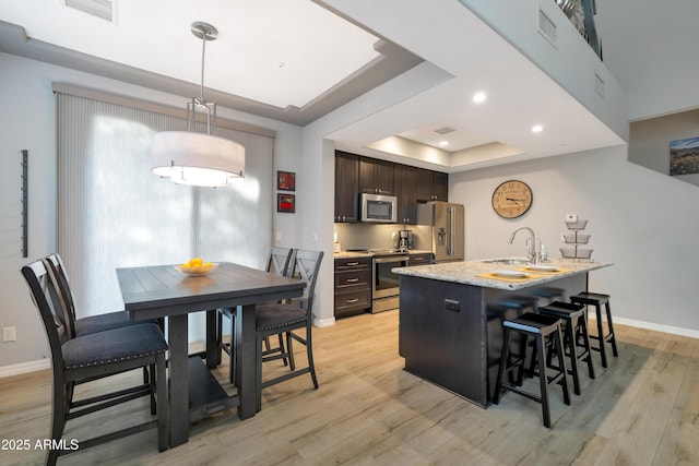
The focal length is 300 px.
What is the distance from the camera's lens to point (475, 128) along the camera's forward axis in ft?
11.2

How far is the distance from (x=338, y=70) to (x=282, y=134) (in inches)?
59.4

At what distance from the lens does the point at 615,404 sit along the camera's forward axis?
209 centimetres

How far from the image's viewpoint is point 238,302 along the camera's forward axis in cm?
175

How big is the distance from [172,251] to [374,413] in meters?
2.53

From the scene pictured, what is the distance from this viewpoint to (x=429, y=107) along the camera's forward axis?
2.84 m

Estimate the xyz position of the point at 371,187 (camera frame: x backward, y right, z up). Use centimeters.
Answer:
(-472, 35, 72)

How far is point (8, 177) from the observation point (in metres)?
2.44

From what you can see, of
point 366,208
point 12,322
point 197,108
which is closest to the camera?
point 12,322

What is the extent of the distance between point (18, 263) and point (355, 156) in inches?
147

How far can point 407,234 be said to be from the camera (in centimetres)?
546

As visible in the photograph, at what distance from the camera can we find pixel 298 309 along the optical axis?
2359 mm

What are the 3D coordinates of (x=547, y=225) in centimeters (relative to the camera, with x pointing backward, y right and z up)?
(-464, 304, 12)

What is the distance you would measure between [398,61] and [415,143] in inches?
96.5

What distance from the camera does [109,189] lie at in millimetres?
2836

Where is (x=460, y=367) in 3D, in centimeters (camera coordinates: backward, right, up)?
(-217, 80, -96)

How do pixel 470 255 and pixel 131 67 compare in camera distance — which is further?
pixel 470 255

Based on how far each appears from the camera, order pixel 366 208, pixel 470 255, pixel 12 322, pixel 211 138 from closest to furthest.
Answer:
pixel 211 138, pixel 12 322, pixel 366 208, pixel 470 255

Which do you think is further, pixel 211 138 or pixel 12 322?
pixel 12 322

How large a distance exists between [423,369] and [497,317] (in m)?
0.75

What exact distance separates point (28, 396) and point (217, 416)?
1449 mm

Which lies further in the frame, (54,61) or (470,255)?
(470,255)

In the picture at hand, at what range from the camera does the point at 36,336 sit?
255 centimetres
